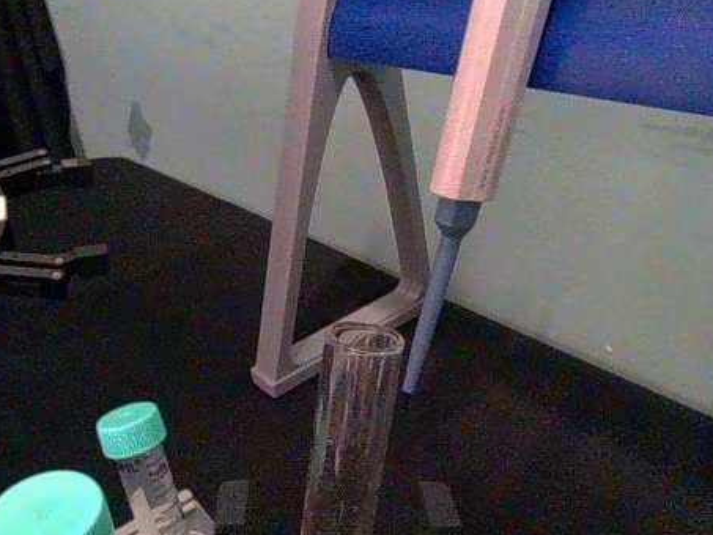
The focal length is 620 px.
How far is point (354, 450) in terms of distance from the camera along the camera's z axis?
0.13 metres

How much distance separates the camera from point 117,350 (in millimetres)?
444

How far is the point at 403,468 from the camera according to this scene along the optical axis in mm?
342

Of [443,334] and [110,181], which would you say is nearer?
[443,334]

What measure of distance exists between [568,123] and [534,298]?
0.405ft

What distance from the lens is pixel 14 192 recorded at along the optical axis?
0.37 m

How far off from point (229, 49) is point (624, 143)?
38.9 cm

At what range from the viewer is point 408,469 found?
341mm

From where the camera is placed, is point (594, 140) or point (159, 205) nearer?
point (594, 140)

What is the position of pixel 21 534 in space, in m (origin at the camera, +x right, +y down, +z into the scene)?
(-0.091, 0.072, 0.156)

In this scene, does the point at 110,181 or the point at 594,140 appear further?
the point at 110,181

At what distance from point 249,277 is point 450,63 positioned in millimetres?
309

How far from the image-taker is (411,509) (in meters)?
0.32

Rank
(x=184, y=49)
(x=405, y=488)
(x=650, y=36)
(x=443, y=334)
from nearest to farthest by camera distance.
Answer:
1. (x=650, y=36)
2. (x=405, y=488)
3. (x=443, y=334)
4. (x=184, y=49)

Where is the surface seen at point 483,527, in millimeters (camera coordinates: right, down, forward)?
(64, 131, 307)

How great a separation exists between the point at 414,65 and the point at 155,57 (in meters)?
0.50

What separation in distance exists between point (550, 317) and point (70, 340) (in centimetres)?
35.4

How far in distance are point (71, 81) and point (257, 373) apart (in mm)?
691

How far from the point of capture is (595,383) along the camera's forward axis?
1.340 feet

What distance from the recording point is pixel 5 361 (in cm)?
43.1

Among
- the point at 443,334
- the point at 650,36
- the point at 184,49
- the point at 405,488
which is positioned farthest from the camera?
the point at 184,49

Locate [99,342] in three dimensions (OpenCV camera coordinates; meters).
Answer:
(-0.194, 0.056, 0.452)

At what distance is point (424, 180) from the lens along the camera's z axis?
0.48 metres
